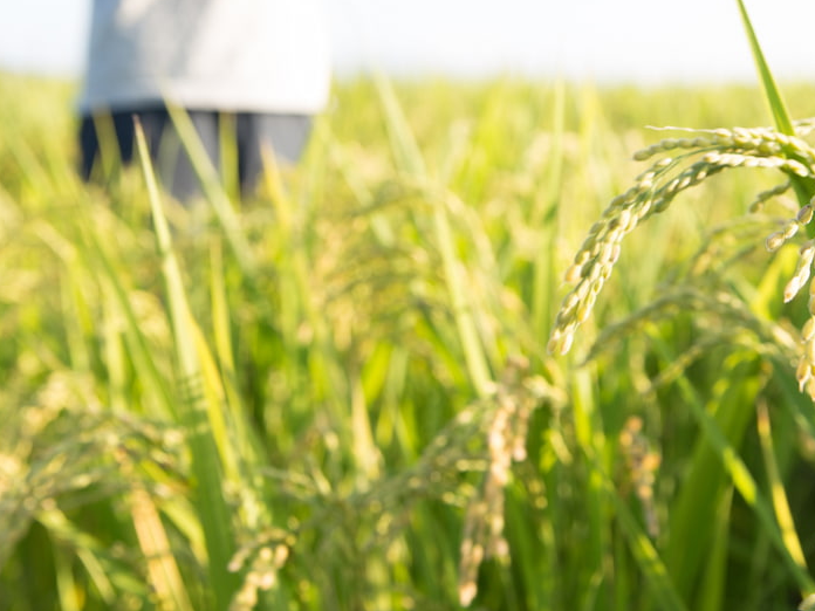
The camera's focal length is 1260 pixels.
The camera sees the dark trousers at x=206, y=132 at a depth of 2.08 m.
